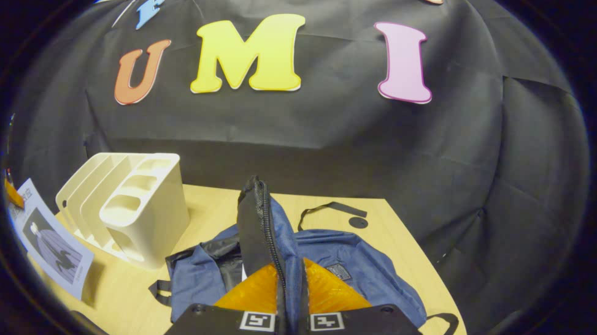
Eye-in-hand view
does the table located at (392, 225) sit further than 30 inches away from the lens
no
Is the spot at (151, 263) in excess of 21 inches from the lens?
no
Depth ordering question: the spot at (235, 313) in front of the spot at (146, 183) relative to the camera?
yes
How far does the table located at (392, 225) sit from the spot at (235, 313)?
22.2 inches
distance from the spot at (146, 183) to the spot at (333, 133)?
19.4 inches
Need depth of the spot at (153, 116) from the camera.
22.8 inches
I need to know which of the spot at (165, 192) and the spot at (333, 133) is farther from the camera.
the spot at (333, 133)
